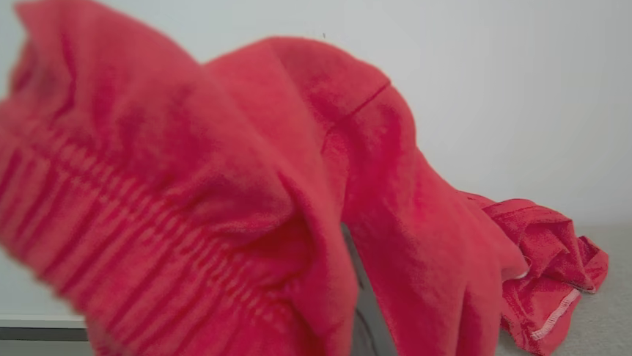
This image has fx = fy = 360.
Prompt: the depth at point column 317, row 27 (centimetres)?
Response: The depth is 52.7 centimetres.

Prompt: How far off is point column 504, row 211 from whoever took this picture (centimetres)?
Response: The camera is 31.6 centimetres from point column 504, row 211.

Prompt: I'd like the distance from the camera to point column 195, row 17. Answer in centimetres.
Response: Close to 52.8 centimetres.

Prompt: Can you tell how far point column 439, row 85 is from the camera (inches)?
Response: That's 21.6 inches.

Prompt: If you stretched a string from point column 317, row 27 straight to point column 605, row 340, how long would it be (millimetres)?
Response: About 494 millimetres.

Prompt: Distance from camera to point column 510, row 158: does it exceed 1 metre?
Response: no

